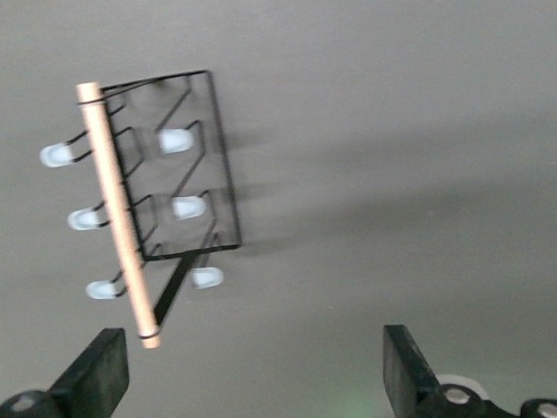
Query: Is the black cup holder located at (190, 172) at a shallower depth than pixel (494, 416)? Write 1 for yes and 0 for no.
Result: 0
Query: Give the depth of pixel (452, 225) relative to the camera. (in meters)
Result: 0.555
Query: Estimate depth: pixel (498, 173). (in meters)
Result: 0.530
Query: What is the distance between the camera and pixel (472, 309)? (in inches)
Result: 23.4
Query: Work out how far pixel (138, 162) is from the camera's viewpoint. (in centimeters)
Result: 54.3
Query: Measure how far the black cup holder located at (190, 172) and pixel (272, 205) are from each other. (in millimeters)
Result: 109
